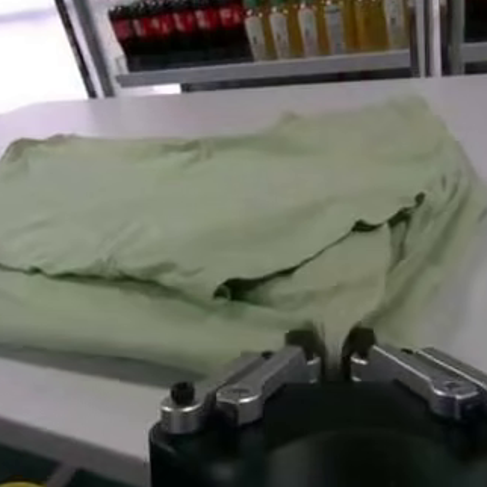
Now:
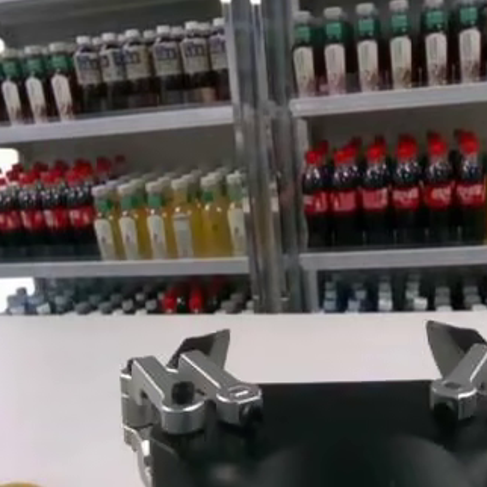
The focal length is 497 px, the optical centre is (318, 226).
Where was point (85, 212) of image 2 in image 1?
[235, 10]
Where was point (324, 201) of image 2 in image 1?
out of view
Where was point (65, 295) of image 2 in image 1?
hidden
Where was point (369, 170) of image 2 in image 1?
out of view
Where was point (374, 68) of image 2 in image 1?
out of view
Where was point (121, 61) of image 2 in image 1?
out of view
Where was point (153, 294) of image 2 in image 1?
hidden
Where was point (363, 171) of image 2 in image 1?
out of view
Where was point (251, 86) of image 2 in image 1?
out of view
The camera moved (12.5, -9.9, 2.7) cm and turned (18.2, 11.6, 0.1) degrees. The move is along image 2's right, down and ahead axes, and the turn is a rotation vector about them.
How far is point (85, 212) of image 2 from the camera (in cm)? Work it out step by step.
In image 1: (235, 10)
Lens distortion: small
Without the rotation = (235, 10) rotated by (-18.2, -11.6, -0.1) degrees = (137, 174)
Parallax in x = 137 - 85 = 52 px
Pixels from centre = 137 - 318 = -181 px
Depth = (focal length * move right - pixels from centre * move ahead) / parallax = (497 * 12.5 - (-181) * 2.7) / 52 = (6212.5 - (-488.7)) / 52 = 6701.2 / 52 = 128.9 cm
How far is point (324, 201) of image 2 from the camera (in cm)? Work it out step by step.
In image 1: out of view, so can't triangulate
Depth by eye ≈ 115.3 cm
